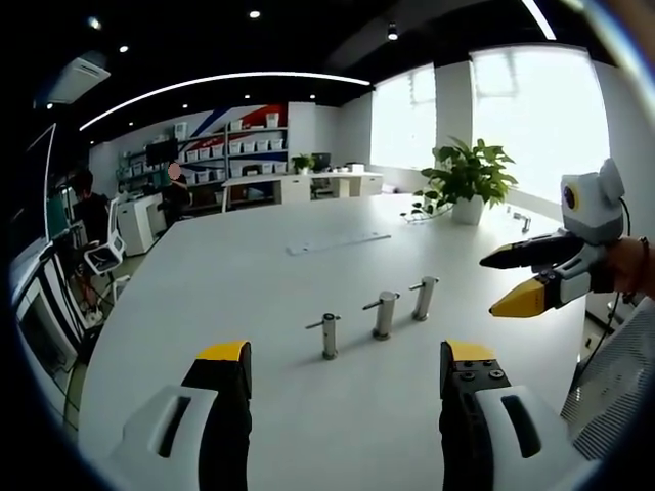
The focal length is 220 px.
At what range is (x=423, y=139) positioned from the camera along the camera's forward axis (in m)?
2.983

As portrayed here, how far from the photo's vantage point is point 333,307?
0.326 meters

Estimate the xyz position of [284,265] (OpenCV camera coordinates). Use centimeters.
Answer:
(-11.9, 3.5, 44.8)

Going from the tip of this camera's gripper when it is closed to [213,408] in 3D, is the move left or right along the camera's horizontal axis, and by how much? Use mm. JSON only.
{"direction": "left", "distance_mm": 46}

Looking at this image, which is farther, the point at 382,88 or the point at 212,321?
the point at 382,88

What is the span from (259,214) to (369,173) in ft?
9.773

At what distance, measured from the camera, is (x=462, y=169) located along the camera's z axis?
70.1 cm

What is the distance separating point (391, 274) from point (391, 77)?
432.9cm

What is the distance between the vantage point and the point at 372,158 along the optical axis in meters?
4.289

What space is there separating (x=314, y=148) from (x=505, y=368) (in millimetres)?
5681

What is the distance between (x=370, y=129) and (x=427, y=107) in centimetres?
158.3

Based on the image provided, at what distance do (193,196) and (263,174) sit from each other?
1.722m

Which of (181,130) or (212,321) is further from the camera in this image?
(181,130)

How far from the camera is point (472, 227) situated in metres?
0.738

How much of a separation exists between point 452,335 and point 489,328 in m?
0.070

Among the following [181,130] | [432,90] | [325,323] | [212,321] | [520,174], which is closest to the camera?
[325,323]

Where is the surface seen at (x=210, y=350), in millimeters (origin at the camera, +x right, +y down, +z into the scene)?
(-63, 49, 83)

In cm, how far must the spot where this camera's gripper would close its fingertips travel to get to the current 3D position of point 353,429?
11.3

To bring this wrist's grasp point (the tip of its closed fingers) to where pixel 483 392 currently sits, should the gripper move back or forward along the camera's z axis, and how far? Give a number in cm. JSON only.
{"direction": "back", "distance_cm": 6.1}

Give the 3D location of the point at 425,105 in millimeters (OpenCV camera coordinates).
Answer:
(1355, -2291, 2730)

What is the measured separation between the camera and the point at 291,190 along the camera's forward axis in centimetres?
282.3

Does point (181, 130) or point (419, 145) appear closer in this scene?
point (419, 145)

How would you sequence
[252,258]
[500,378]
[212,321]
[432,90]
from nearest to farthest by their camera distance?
[500,378] → [212,321] → [252,258] → [432,90]

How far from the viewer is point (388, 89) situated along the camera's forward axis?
10.967 ft

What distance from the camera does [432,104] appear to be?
260.0cm

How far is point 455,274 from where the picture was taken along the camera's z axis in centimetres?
41.4

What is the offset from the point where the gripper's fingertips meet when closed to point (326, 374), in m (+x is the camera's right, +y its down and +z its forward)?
(-0.018, 0.080, 0.096)
